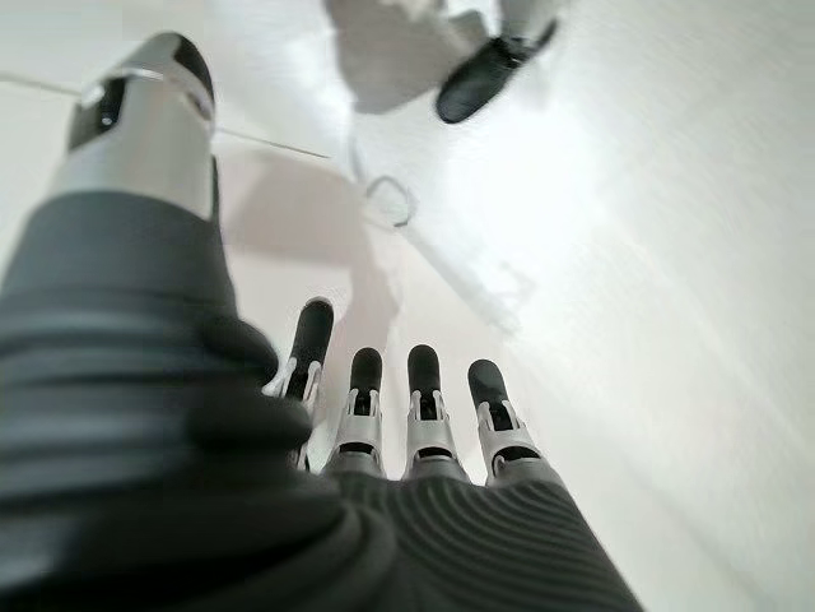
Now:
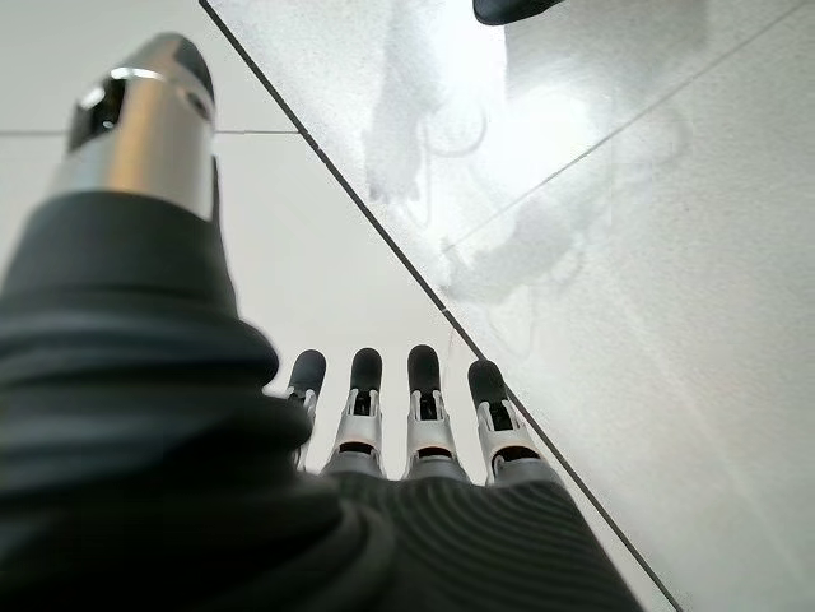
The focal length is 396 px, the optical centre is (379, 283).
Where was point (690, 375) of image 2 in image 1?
[775, 388]
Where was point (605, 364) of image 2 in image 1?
[684, 387]
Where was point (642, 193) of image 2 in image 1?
[700, 195]
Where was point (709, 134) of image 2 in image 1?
[759, 130]
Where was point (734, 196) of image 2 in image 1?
[791, 191]
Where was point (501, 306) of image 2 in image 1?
[561, 335]
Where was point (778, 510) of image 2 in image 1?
out of view
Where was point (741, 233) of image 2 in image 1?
[804, 228]
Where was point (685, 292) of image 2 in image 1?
[758, 297]
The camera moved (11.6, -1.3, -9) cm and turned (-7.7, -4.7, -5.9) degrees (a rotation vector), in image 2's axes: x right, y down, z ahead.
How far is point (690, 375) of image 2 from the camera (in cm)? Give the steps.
Match in image 1: (775, 388)
Lens distortion: too large to triangulate
Depth ≈ 67.8 cm
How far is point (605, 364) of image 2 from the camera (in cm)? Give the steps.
Match in image 1: (684, 387)
Lens distortion: too large to triangulate
Depth ≈ 70.2 cm
